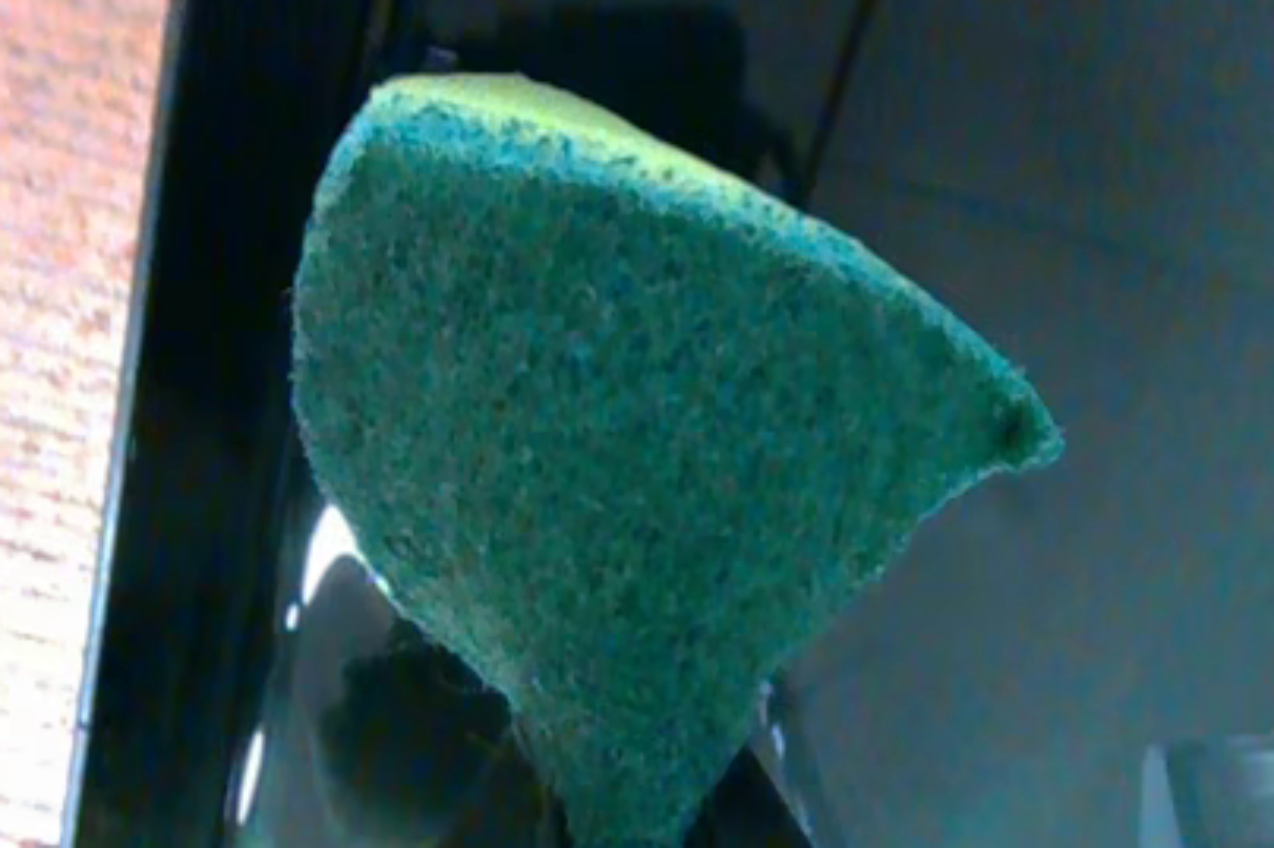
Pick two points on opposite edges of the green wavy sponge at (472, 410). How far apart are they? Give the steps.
True span ≈ 4.7 cm
Endpoints: (300, 276), (787, 656)
Apparent span = √((787 - 300)² + (656 - 276)²) = 618 px
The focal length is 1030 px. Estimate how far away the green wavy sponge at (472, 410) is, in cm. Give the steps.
Distance from the camera = focal length · true span / apparent span = 1030 · 4.7 / 618 = 7.8 cm
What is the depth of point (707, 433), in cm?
7.2
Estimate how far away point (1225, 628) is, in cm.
13.5
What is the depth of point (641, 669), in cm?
7.5
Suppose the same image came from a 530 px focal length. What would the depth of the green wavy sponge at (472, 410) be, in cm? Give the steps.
Distance from the camera = focal length · true span / apparent span = 530 · 4.7 / 618 = 4.0 cm
